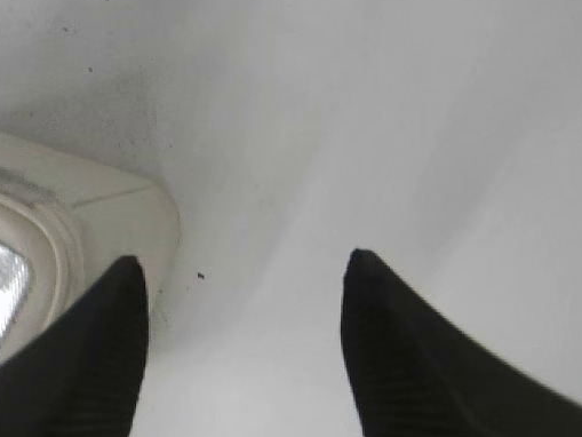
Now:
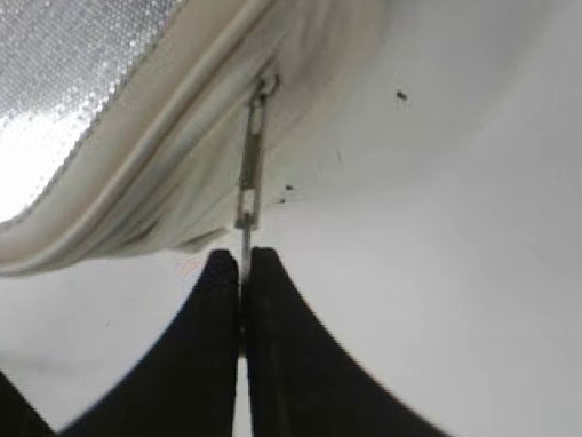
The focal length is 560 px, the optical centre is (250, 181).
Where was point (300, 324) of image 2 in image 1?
on the gripper
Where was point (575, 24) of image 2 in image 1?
[318, 259]
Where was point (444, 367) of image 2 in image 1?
out of view
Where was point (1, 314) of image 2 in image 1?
out of view
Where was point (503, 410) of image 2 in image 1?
out of view
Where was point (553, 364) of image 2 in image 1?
out of view
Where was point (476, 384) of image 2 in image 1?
out of view
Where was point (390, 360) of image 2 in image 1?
out of view
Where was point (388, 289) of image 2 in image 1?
out of view
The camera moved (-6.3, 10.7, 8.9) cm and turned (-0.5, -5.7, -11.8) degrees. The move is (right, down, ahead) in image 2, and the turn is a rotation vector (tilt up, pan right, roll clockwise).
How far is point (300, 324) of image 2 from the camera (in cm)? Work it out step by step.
Same point in image 1: it moves with the camera, so can't triangulate
Depth ≈ 8.8 cm
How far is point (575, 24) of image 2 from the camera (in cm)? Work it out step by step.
Same point in image 1: (318, 259)
Lens distortion: small
Corrected for the turn = (318, 259) rotated by (0.5, 5.7, 11.8) degrees = (358, 273)
Shift in y = 273 − 24 = 249 px
Pixels from centre = 273 − 181 = 92 px
Depth = (focal length × move down − pixels from centre × move ahead) ÷ shift = (560 × 10.7 − 92 × 8.9) ÷ 249 = (5992 − 818.8) ÷ 249 = 5173.2 ÷ 249 = 20.8 cm
